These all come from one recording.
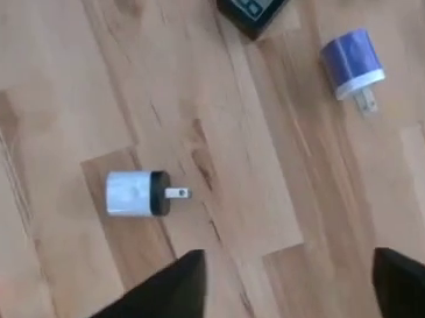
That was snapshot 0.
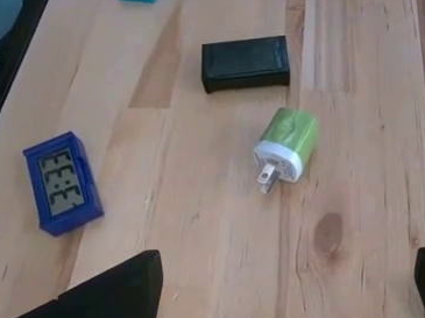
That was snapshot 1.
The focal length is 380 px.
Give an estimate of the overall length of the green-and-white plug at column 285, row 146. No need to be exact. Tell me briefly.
Probably 5 cm.
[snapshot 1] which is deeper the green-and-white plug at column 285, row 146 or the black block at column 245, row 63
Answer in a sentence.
The more distant is the black block.
